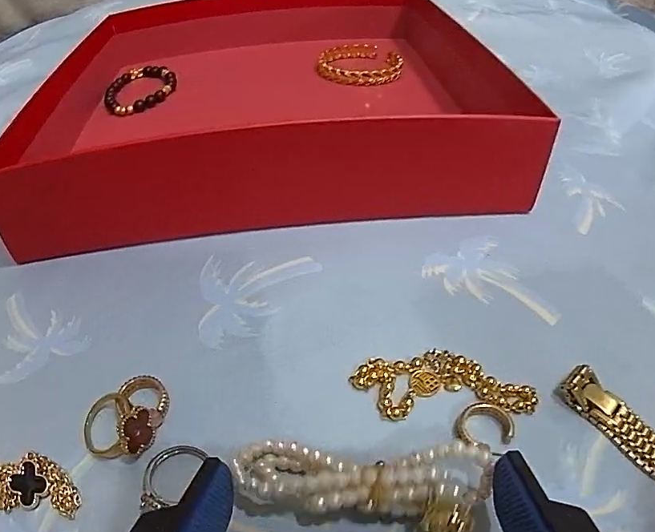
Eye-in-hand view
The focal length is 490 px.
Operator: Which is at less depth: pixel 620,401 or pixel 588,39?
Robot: Weighing pixel 620,401 against pixel 588,39 for camera distance, the nearer is pixel 620,401.
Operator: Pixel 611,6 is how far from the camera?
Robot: From the lens, pixel 611,6 is about 44.0 cm away.
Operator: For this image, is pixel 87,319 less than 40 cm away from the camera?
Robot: yes
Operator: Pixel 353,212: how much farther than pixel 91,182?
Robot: Pixel 353,212 sits deeper in the scene than pixel 91,182, by 3.0 cm.
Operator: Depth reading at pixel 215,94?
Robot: Looking through the camera, pixel 215,94 is about 30.5 cm away.
